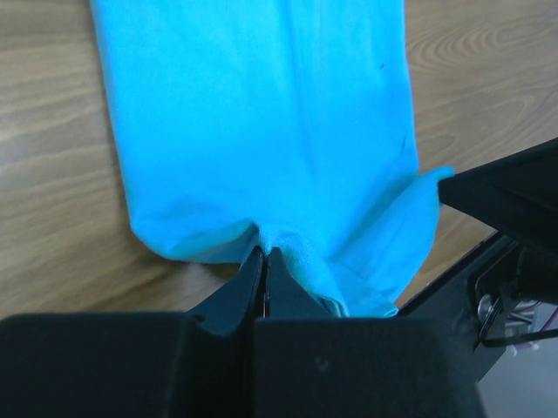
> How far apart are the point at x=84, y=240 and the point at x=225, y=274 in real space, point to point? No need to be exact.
71 mm
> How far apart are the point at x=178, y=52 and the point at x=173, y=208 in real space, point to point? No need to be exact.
75 mm
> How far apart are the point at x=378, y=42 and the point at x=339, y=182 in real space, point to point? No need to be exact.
106 mm
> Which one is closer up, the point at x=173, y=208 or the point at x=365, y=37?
the point at x=173, y=208
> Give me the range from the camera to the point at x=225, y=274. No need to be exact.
185 mm
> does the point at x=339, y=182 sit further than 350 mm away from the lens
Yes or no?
no
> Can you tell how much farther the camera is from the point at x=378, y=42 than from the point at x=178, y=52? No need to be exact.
76 mm
